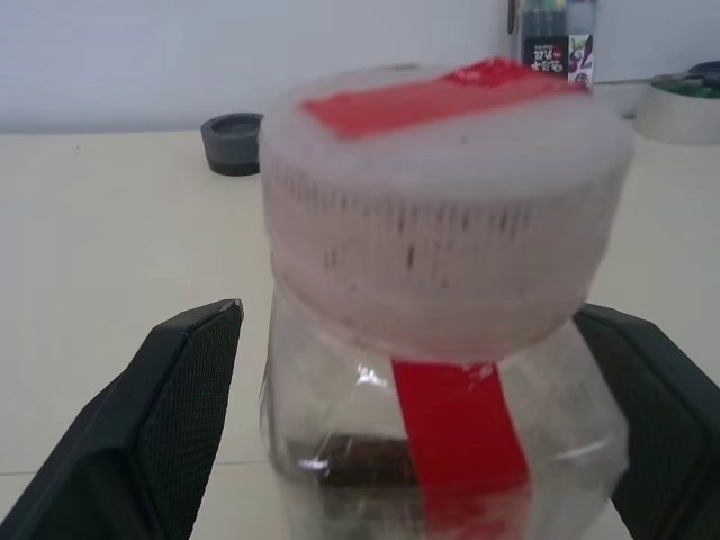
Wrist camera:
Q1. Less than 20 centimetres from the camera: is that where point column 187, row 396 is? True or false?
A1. True

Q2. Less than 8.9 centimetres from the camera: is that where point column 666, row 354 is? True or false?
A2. True

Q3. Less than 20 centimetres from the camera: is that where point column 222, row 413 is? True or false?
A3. True

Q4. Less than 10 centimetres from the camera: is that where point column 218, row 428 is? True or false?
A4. True

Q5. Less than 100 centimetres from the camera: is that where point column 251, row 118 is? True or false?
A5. True

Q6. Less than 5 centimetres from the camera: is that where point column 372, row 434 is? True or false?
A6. False

